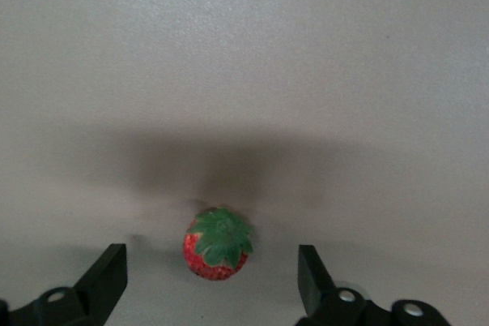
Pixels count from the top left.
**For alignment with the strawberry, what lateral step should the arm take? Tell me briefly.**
Should be 0.4cm right.

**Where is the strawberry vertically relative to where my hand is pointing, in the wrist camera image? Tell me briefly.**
Estimate: 1.4cm up.

